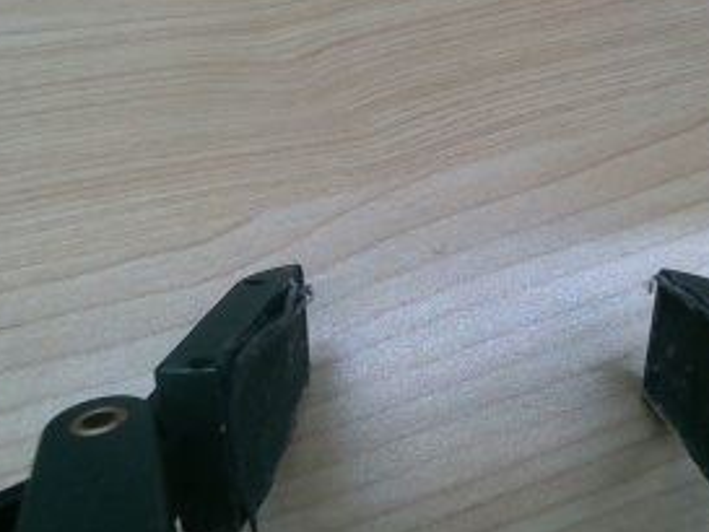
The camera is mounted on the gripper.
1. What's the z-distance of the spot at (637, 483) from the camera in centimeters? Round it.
9cm
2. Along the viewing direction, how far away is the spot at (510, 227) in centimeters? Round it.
12cm
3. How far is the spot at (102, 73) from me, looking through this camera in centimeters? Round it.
16cm
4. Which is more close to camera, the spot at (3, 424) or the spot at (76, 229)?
the spot at (3, 424)
